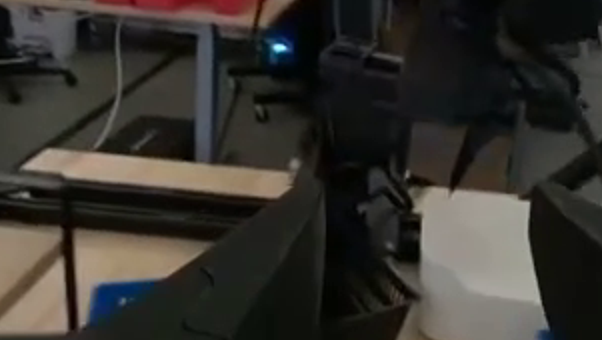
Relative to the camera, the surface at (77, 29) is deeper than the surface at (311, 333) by 390 centimetres.
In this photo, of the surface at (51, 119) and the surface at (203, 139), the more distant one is the surface at (51, 119).
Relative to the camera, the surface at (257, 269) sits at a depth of 7 centimetres.
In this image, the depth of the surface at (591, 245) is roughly 8 centimetres.
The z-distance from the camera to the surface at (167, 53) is 422 centimetres.
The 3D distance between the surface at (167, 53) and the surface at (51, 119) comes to 114 centimetres.
